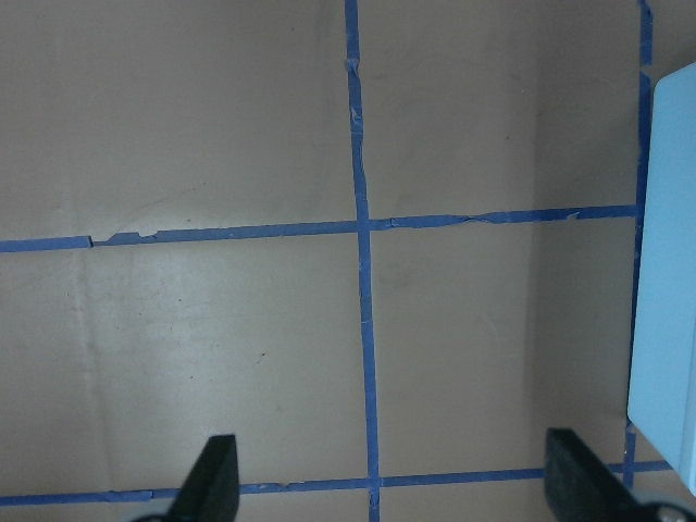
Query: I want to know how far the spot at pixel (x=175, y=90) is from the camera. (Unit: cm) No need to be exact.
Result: 41 centimetres.
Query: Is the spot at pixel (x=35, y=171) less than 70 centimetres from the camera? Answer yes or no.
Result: Yes.
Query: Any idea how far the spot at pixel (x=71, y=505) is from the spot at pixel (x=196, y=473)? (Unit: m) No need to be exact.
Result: roughly 0.45 metres
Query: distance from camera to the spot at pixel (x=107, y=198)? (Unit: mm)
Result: 422 millimetres from the camera.
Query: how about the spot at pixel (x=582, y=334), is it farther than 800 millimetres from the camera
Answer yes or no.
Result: No.
